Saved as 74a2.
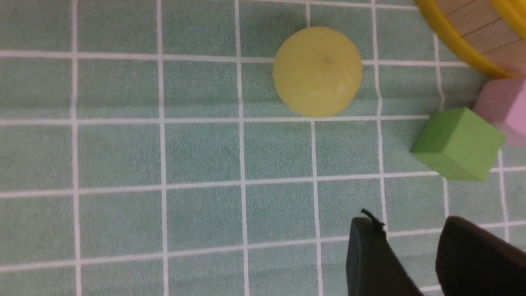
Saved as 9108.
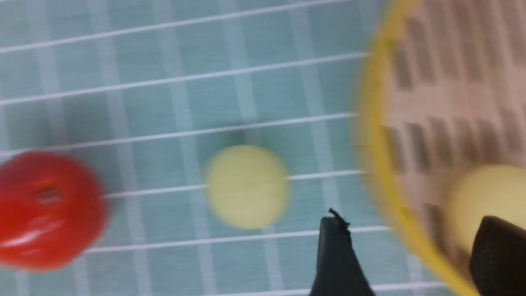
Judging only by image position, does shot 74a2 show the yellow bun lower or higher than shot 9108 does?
higher
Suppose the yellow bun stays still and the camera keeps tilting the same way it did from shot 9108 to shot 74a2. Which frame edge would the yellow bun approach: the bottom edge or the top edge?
the top edge
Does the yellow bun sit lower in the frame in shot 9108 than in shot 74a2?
yes
